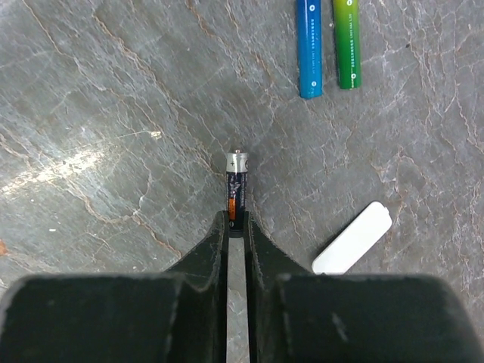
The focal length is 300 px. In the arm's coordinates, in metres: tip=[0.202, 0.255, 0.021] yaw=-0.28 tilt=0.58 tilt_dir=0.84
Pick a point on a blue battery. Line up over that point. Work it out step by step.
Blue battery: at (308, 50)
Spot straight below the gripper: (236, 218)
Error right in the picture ~ 0.034 m
Error up in the picture ~ 0.078 m
Picture right, in the arm's axes = (cos(yaw), sin(yaw)) = (cos(-0.28), sin(-0.28)) = (0.961, -0.276)
Picture up, in the arm's axes = (-sin(yaw), cos(yaw)) = (0.276, 0.961)
Move = error right * picture right + error up * picture up = 0.034 * (0.961, -0.276) + 0.078 * (0.276, 0.961) = (0.054, 0.066) m
Goal = tip + move = (0.202, 0.255) + (0.054, 0.066) = (0.256, 0.321) m
Distance to move = sqrt(0.054**2 + 0.066**2) = 0.085 m
Lined up to begin with (within 0.02 m)? 0.085 >= 0.02, so no
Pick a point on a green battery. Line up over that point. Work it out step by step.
Green battery: at (346, 42)
Spot straight below the gripper: (236, 218)
Error right in the picture ~ 0.052 m
Error up in the picture ~ 0.082 m
Picture right, in the arm's axes = (cos(yaw), sin(yaw)) = (cos(-0.28), sin(-0.28)) = (0.961, -0.276)
Picture up, in the arm's axes = (-sin(yaw), cos(yaw)) = (0.276, 0.961)
Move = error right * picture right + error up * picture up = 0.052 * (0.961, -0.276) + 0.082 * (0.276, 0.961) = (0.073, 0.064) m
Goal = tip + move = (0.202, 0.255) + (0.073, 0.064) = (0.275, 0.319) m
Distance to move = sqrt(0.073**2 + 0.064**2) = 0.097 m
Lined up to begin with (within 0.02 m)? 0.097 >= 0.02, so no
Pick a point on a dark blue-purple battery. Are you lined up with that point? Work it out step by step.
Dark blue-purple battery: at (236, 189)
Spot straight below the gripper: (236, 218)
Error right in the picture ~ -0.001 m
Error up in the picture ~ 0.016 m
Picture right, in the arm's axes = (cos(yaw), sin(yaw)) = (cos(-0.28), sin(-0.28)) = (0.961, -0.276)
Picture up, in the arm's axes = (-sin(yaw), cos(yaw)) = (0.276, 0.961)
Move = error right * picture right + error up * picture up = -0.001 * (0.961, -0.276) + 0.016 * (0.276, 0.961) = (0.003, 0.016) m
Goal = tip + move = (0.202, 0.255) + (0.003, 0.016) = (0.205, 0.271) m
Distance to move = sqrt(0.003**2 + 0.016**2) = 0.016 m
Lined up (within 0.02 m)? 0.016 < 0.02, so yes
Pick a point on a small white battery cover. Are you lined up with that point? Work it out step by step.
Small white battery cover: at (352, 237)
Spot straight below the gripper: (236, 218)
Error right in the picture ~ 0.077 m
Error up in the picture ~ -0.029 m
Picture right, in the arm's axes = (cos(yaw), sin(yaw)) = (cos(-0.28), sin(-0.28)) = (0.961, -0.276)
Picture up, in the arm's axes = (-sin(yaw), cos(yaw)) = (0.276, 0.961)
Move = error right * picture right + error up * picture up = 0.077 * (0.961, -0.276) + (-0.029) * (0.276, 0.961) = (0.066, -0.049) m
Goal = tip + move = (0.202, 0.255) + (0.066, -0.049) = (0.268, 0.206) m
Distance to move = sqrt(0.066**2 + (-0.049)**2) = 0.082 m
Lined up (within 0.02 m)? 0.082 >= 0.02, so no
